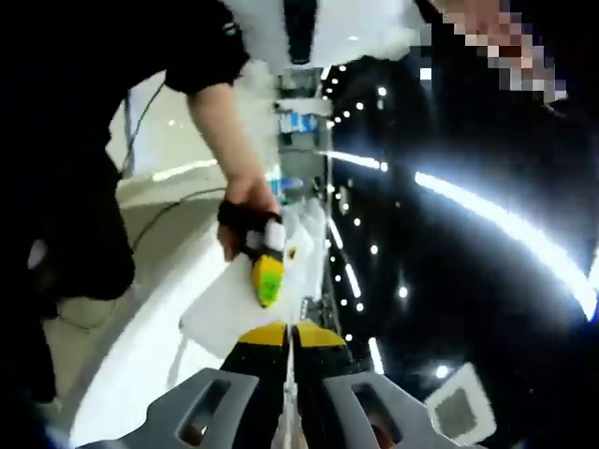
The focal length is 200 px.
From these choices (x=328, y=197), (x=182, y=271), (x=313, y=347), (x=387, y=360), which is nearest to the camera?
(x=313, y=347)

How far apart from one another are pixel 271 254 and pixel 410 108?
3507mm

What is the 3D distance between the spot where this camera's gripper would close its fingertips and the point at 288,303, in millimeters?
60

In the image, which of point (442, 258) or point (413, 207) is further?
point (413, 207)

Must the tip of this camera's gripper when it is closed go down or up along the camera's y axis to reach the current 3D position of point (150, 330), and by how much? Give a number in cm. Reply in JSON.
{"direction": "down", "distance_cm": 4.7}

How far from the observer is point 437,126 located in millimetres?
1888

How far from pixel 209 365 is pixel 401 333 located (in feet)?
12.39

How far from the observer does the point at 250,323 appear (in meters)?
0.15

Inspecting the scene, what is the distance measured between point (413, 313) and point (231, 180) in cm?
346.3

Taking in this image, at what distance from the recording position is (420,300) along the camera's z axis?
2515 millimetres

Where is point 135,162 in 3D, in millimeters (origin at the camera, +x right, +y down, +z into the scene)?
(-320, -139, 288)

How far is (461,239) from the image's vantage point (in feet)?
5.78

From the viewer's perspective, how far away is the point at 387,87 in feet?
9.09

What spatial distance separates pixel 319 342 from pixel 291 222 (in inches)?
8.19

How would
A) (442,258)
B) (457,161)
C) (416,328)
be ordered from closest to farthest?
(457,161), (442,258), (416,328)

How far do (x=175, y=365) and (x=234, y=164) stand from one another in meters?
0.28

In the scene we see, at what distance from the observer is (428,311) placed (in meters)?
2.28

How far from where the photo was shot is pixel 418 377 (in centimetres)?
199.3

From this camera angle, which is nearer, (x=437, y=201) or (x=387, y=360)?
(x=437, y=201)

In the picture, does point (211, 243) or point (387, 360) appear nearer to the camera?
point (211, 243)

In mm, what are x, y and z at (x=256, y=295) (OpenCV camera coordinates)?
(-33, 57, 169)

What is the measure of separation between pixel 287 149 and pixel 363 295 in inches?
198.25

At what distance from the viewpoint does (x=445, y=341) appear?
5.721ft

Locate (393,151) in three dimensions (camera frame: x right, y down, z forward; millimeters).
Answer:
(1845, -1485, 3133)

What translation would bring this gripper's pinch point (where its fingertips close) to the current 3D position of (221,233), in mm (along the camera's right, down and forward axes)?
(-108, -52, 125)

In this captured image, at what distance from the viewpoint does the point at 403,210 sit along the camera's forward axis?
308.2 cm

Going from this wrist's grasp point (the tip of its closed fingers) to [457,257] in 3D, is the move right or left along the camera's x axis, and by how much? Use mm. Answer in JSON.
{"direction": "right", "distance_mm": 2014}
